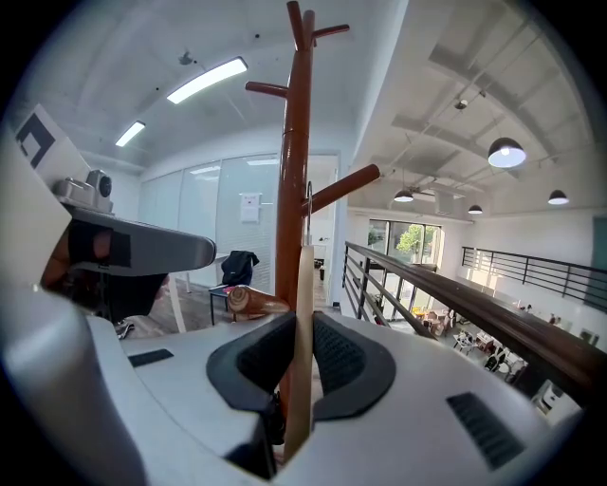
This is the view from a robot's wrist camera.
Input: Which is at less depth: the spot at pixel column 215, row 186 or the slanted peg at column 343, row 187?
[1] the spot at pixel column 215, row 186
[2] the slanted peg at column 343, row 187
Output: 2
